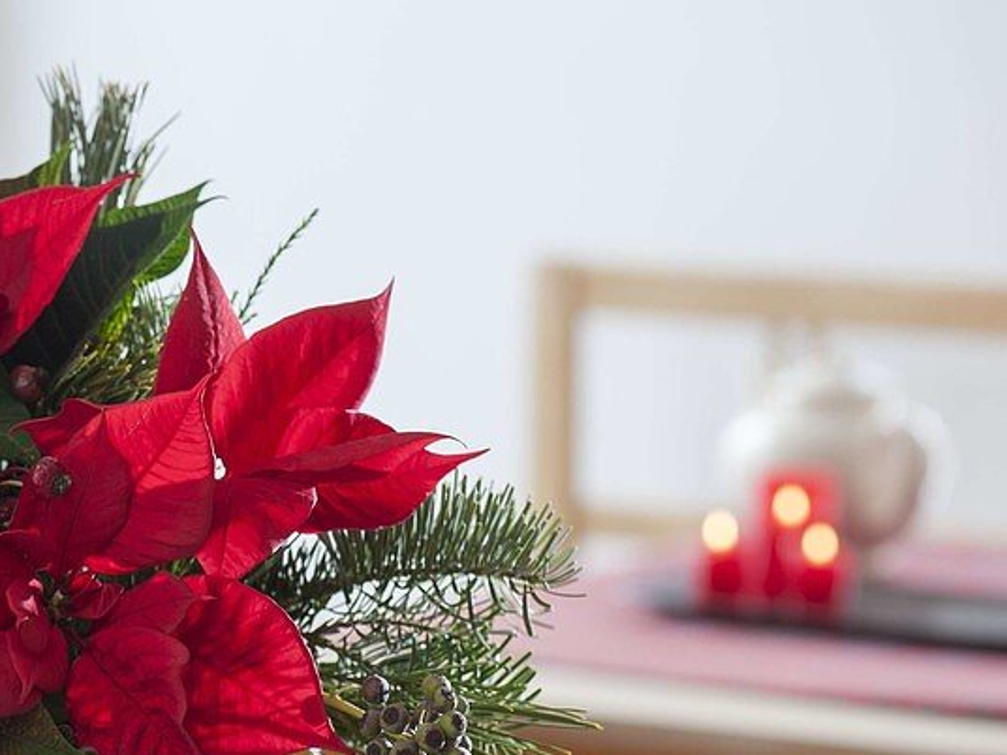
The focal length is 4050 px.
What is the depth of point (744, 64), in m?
3.191
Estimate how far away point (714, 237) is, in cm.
323.1
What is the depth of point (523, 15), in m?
3.296
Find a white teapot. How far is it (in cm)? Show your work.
Location: (840, 444)
Edge pixels: (752, 408), (940, 476)
Apparent size = √((940 − 752)² + (476 − 408)²) = 200 px
True size ≈ 13.1 cm
Depth = focal length × true size / apparent size = 4050 × 13.1 / 200 = 265.3 cm
